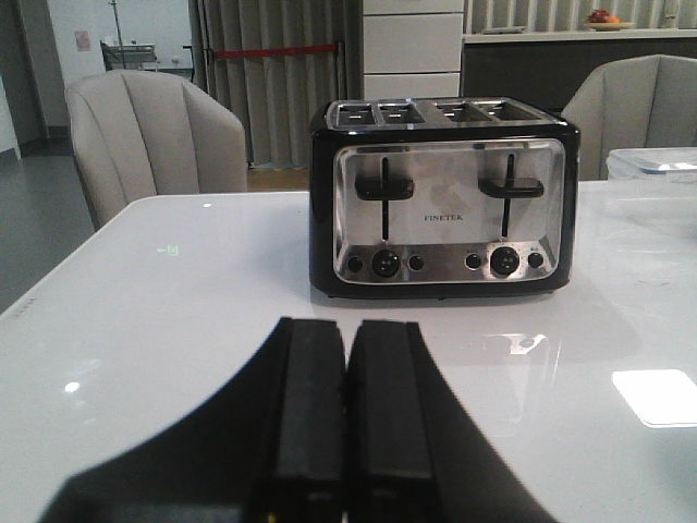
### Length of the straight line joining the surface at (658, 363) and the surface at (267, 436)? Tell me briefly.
roughly 44.9cm

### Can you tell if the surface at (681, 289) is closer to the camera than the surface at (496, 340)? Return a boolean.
False

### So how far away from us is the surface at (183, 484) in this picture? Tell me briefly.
6.3cm, roughly.

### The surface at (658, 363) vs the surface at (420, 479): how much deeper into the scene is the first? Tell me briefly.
by 36.3cm

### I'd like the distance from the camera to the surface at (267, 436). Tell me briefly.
Estimated at 7.4cm.

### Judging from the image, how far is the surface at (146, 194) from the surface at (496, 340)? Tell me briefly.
roughly 123.5cm

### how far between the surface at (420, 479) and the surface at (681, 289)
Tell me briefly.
Roughly 58.7cm in a straight line.

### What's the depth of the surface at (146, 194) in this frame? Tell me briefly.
Depth: 147.5cm.

